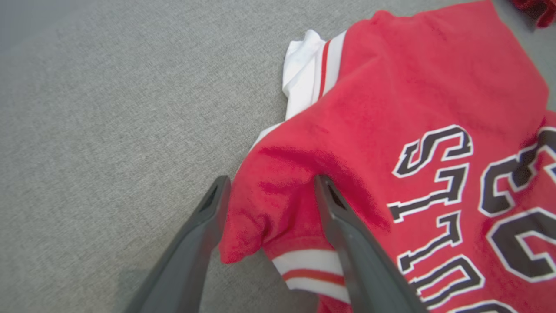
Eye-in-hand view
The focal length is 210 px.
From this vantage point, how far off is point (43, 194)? 0.122 metres.
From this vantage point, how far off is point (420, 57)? 0.140 metres.
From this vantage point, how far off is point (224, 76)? 0.158 metres.
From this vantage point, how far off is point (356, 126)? 0.113 metres.
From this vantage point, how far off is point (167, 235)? 0.123 metres.
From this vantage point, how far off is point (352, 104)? 0.113 metres.
